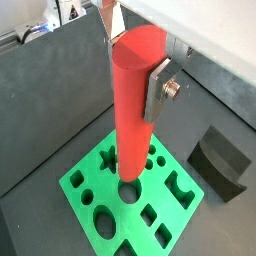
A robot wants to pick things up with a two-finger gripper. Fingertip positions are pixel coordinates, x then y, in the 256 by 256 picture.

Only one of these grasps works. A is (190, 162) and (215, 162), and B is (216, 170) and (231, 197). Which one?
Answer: A

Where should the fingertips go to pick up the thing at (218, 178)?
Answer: [[213, 190], [221, 170]]

